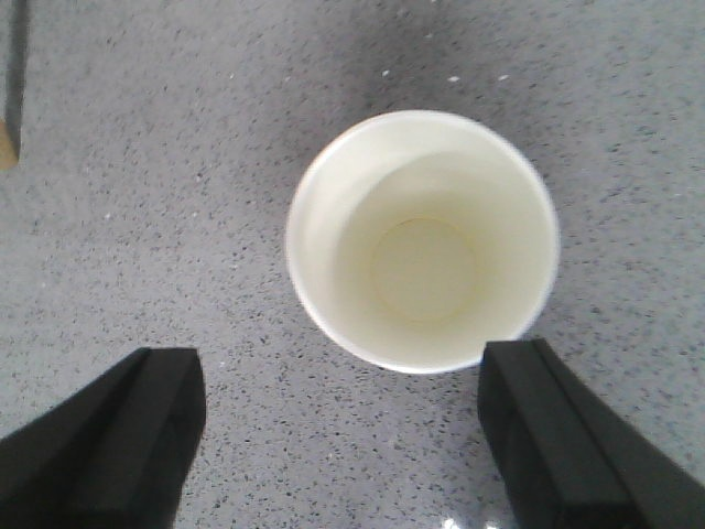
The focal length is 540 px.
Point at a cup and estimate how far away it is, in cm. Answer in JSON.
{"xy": [422, 226], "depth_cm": 28.5}
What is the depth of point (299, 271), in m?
0.188
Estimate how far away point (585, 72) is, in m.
0.308
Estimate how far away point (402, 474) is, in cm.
28.9
